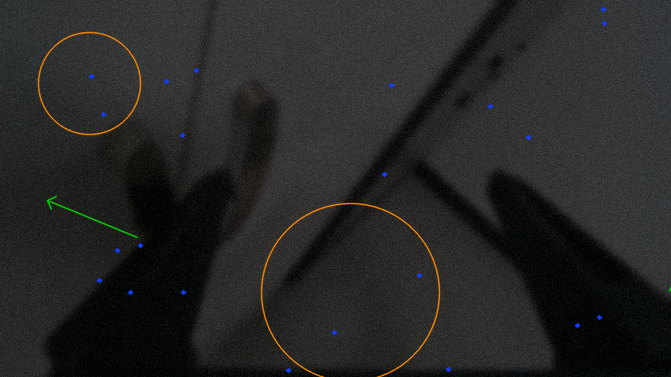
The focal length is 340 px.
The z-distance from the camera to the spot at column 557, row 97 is 85.9 cm.
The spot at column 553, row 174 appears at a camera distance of 94.4 cm.
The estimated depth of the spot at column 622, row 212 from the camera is 89.5 cm.
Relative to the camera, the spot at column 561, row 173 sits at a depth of 93.3 cm.
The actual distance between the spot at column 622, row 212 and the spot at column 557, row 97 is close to 35.7 cm.
